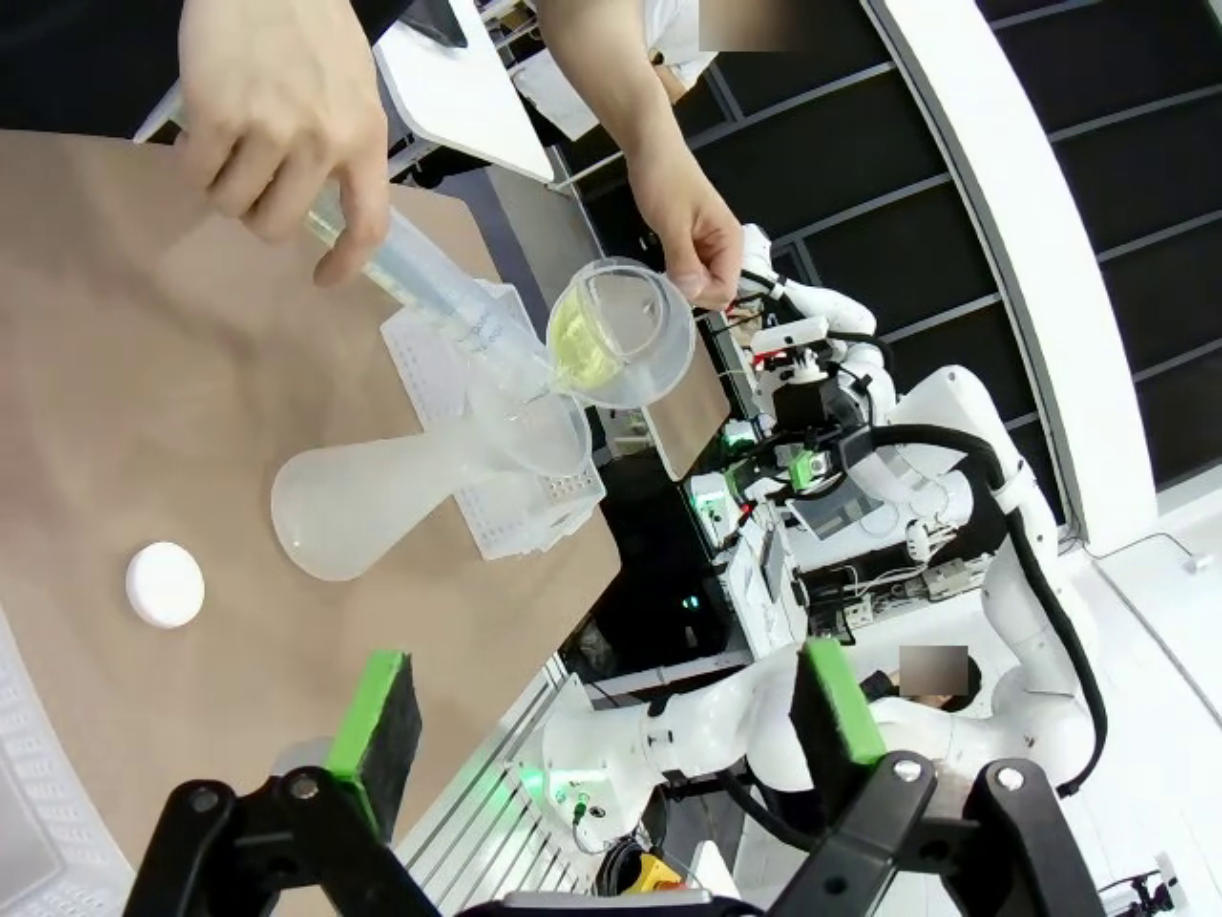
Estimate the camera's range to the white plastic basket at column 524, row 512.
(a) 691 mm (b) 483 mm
a
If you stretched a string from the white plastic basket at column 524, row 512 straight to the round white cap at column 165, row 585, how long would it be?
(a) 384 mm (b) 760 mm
a
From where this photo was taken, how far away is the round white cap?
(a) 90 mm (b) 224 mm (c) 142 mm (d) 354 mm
d
